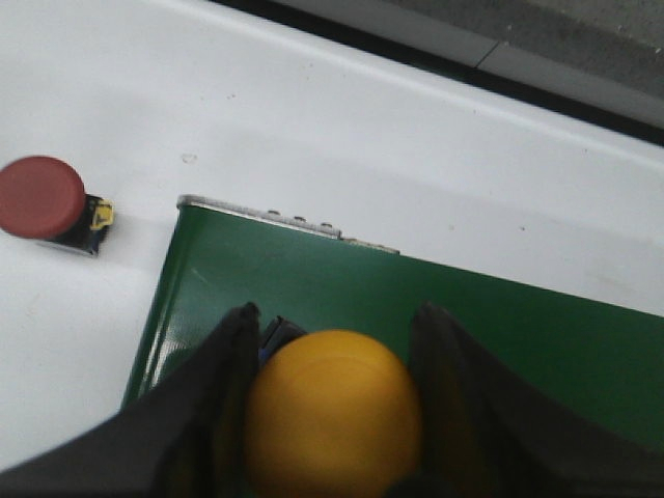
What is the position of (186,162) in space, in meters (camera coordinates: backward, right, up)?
(-0.315, -0.091, 0.039)

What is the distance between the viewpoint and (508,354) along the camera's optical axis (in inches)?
10.21

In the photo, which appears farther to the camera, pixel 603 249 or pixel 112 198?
pixel 603 249

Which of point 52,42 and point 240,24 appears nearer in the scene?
point 52,42

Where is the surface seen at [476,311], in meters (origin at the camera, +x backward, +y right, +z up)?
(-0.261, 0.074, -0.044)

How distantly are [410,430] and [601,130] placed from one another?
1.236 ft

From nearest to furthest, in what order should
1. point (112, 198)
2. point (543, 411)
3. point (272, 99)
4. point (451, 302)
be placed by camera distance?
1. point (543, 411)
2. point (451, 302)
3. point (112, 198)
4. point (272, 99)

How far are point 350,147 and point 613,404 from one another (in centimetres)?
21.4

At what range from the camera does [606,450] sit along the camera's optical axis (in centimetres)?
6.6

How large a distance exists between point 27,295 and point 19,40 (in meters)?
0.156

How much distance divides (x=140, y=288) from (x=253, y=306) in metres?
0.185

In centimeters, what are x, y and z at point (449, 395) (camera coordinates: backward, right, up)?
(-9.6, 2.2, -3.2)

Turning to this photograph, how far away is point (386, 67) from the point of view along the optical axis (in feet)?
1.218

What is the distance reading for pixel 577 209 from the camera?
0.379 metres

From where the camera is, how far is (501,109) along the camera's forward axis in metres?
0.387

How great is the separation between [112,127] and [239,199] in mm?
87

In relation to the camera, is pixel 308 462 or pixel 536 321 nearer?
pixel 308 462

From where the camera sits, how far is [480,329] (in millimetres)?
259

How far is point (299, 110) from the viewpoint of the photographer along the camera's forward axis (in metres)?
0.344

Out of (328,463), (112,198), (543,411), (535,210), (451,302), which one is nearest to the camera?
(543,411)

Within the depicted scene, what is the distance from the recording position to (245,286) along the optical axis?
0.236 meters

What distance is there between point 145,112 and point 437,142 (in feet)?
0.646

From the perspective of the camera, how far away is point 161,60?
32.9 cm
